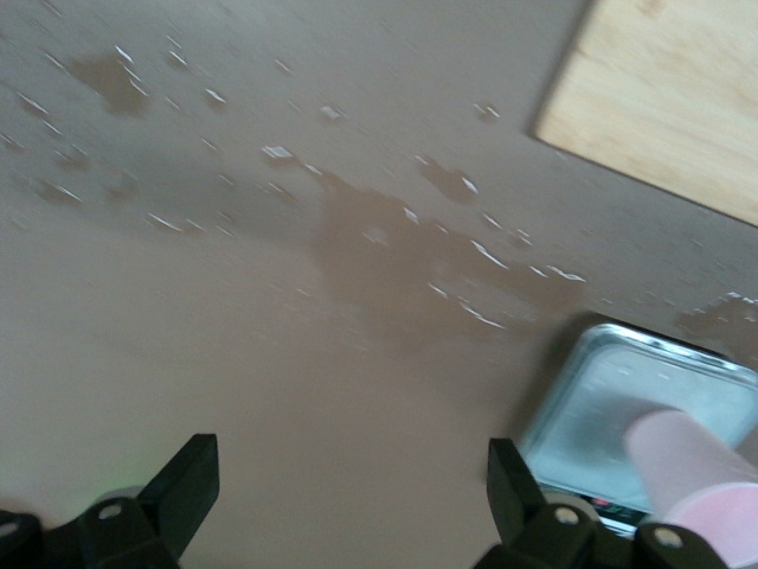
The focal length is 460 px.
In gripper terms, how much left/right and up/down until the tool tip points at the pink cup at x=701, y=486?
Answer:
20.9 cm right / 7.1 cm down
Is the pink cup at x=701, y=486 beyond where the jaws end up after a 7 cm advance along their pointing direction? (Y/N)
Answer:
Y
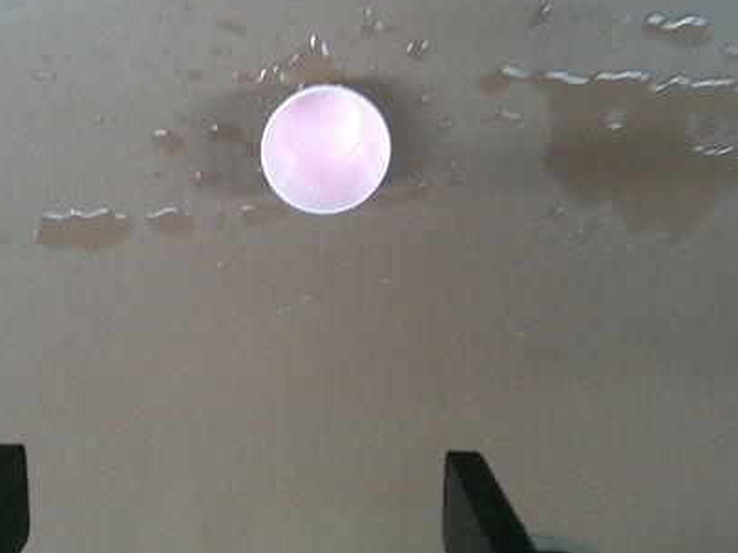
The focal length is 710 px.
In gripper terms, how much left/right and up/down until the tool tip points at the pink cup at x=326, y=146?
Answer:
3.7 cm right / 8.5 cm up
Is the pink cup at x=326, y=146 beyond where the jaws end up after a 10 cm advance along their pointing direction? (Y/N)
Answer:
Y
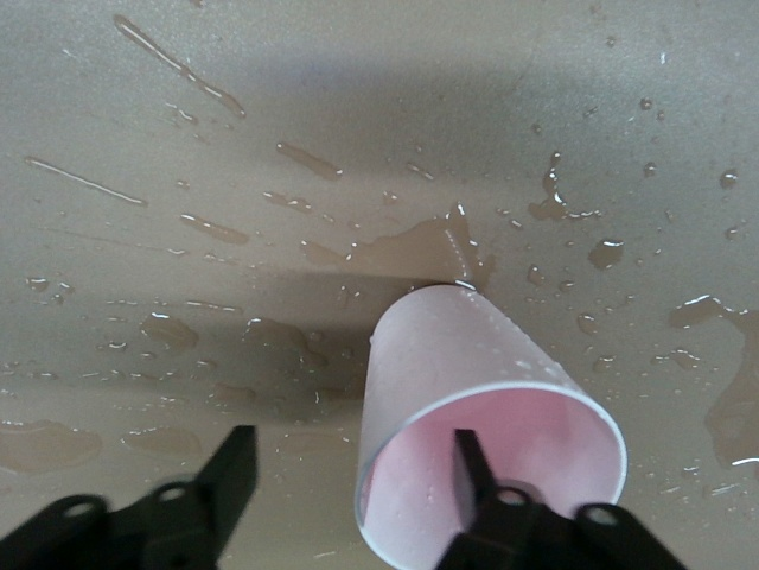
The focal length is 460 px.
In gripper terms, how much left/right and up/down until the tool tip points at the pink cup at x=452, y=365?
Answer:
2.9 cm right / 4.5 cm up
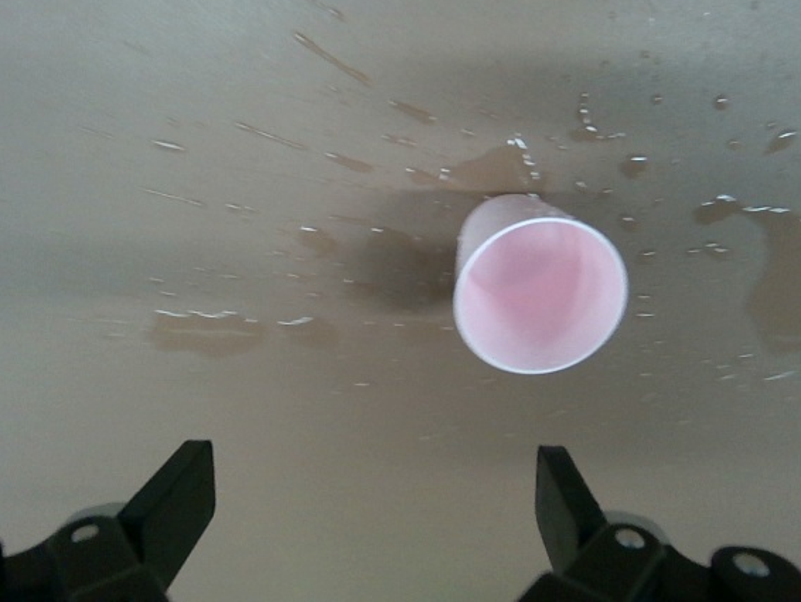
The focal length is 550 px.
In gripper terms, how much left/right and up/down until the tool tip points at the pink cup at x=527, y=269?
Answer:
8.0 cm right / 4.6 cm up
